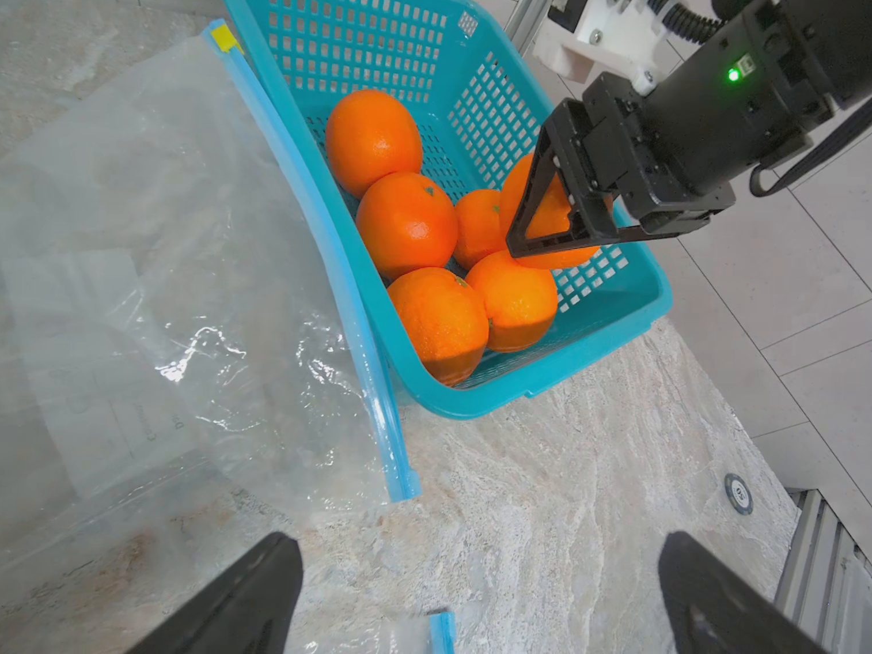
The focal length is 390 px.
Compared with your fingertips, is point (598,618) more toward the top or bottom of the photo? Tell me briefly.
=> Point (598,618) is nearer the bottom of the photo than the fingertips.
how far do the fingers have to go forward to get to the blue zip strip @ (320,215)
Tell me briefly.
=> 11.5 cm or so.
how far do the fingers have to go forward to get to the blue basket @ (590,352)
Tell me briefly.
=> 14.7 cm or so.
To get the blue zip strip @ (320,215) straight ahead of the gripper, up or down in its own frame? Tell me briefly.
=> Move up.
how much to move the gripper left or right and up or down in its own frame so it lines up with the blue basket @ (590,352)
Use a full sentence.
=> The gripper should go 6.6 cm to the right and 4.2 cm down.
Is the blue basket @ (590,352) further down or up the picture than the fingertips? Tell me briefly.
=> The blue basket @ (590,352) is further up in the picture.
